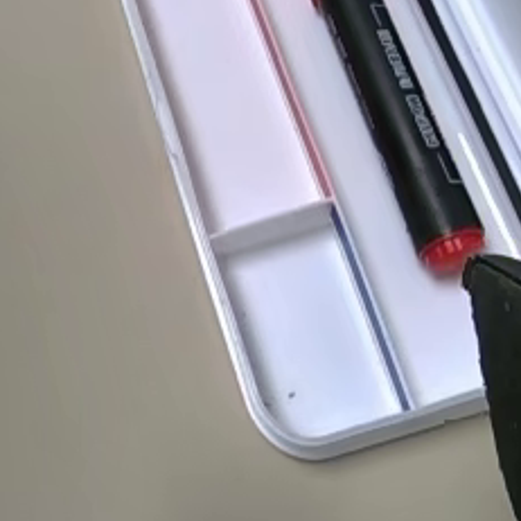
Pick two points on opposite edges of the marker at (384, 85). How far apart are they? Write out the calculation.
True size ≈ 1.7 cm
Edge pixels: (358, 97), (414, 74)
Size in the image = √((414 − 358)² + (97 − 74)²) = 61 px
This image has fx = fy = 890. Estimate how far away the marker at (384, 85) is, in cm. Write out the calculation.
Depth = focal length × true size / size in the image = 890 × 1.7 / 61 = 24.8 cm
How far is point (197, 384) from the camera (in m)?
0.244
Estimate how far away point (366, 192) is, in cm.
25.2
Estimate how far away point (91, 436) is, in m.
0.243
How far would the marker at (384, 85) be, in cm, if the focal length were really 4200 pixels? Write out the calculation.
Depth = focal length × true size / size in the image = 4200 × 1.7 / 61 = 117.0 cm
